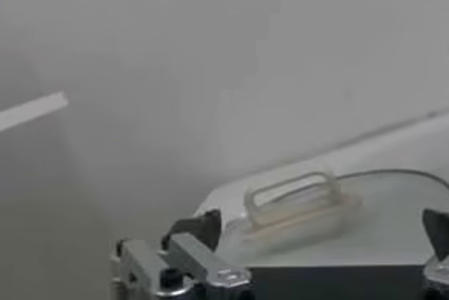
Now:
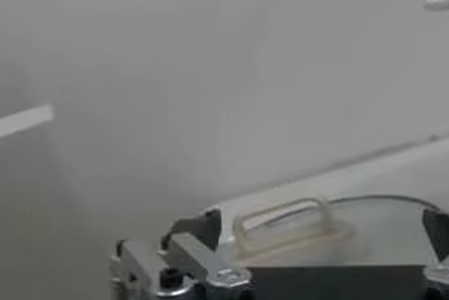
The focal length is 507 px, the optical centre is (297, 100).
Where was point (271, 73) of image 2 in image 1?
[274, 55]
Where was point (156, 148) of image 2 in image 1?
[163, 132]
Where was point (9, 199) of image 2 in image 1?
[23, 186]
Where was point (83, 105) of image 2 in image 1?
[91, 92]
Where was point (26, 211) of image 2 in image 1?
[40, 198]
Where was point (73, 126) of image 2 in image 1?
[81, 114]
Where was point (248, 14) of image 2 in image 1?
out of view
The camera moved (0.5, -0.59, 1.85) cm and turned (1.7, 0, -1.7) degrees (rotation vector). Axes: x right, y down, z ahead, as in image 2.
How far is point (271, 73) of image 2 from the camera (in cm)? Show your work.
Same point in image 1: (274, 55)
Lens distortion: small
Without the rotation = (274, 55) rotated by (-1.7, 0, 1.7) degrees = (275, 69)
Parallax in x = 275 − 271 = 4 px, too small to triangulate
Estimated depth ≈ 72.9 cm
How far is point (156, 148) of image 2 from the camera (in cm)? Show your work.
Same point in image 1: (163, 132)
Lens distortion: small
Without the rotation = (163, 132) rotated by (-1.7, 0, 1.7) degrees = (162, 143)
Parallax in x = 162 − 156 = 6 px, too small to triangulate
Estimated depth ≈ 77.4 cm
